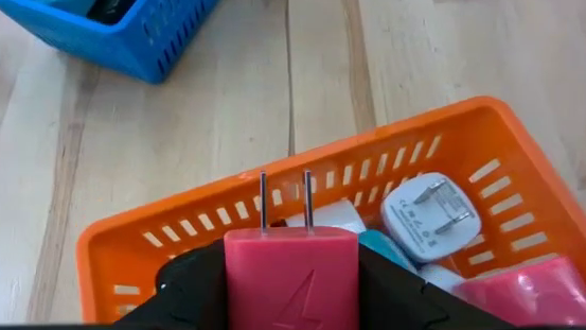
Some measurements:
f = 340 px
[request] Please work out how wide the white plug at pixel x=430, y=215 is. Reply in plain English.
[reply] Looks like 29 millimetres.
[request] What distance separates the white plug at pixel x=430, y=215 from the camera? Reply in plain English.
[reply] Roughly 125 millimetres.
